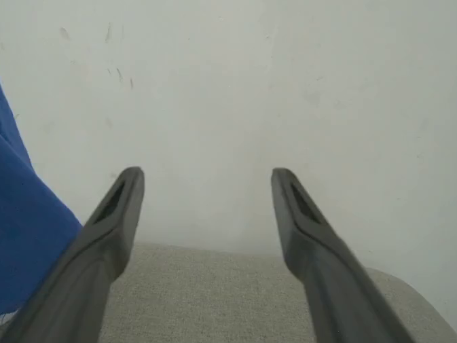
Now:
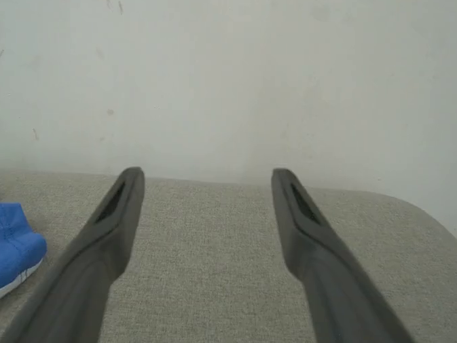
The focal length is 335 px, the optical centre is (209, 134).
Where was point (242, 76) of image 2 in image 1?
[239, 148]
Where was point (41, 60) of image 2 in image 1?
[52, 126]
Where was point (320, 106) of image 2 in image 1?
[311, 179]
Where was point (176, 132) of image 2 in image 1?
[174, 197]
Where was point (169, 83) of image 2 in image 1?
[171, 151]
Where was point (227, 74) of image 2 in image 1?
[225, 146]
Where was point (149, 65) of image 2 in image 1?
[153, 135]
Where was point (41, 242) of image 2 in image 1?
hidden
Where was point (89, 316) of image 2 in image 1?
on the gripper
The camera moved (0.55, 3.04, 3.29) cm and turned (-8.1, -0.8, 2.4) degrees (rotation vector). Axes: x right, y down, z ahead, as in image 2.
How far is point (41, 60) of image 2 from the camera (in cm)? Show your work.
Match in image 1: (52, 126)
Lens distortion: small
Without the rotation = (52, 126) rotated by (8.1, 0.8, -2.4) degrees = (55, 85)
Disparity in y = 85 − 60 = 25 px
Pixels from centre = 85 − 134 = -49 px
Depth = (focal length × move down − pixels from centre × move ahead) ÷ disparity = (335 × 3.04 − (-49) × 3.29) ÷ 25 = (1018.4 − (-161.21)) ÷ 25 = 1179.61 ÷ 25 = 47.2 cm
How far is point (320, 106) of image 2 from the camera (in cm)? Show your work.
Match in image 1: (311, 179)
Lens distortion: small
Without the rotation = (311, 179) rotated by (8.1, 0.8, -2.4) degrees = (316, 127)
Disparity in y = 127 − 106 = 21 px
Pixels from centre = 127 − 134 = -7 px
Depth = (focal length × move down − pixels from centre × move ahead) ÷ disparity = (335 × 3.04 − (-7) × 3.29) ÷ 21 = (1018.4 − (-23.03)) ÷ 21 = 1041.43 ÷ 21 = 49.6 cm
